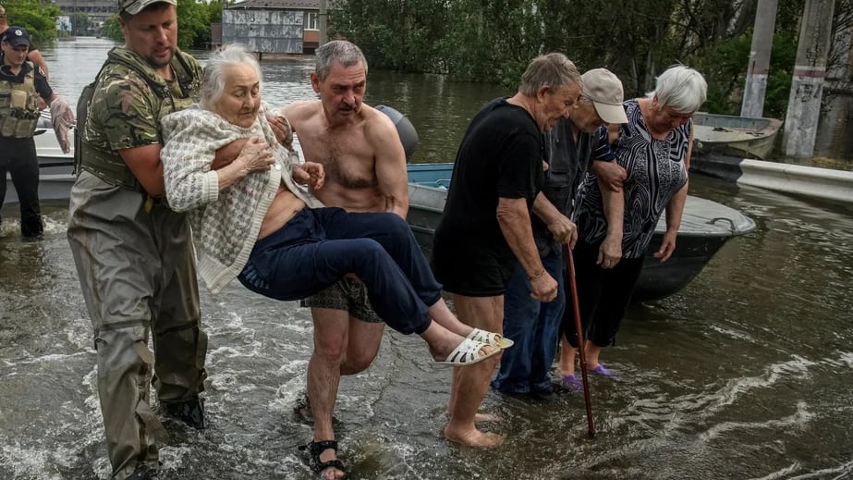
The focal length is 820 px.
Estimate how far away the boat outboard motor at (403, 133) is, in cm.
476.2
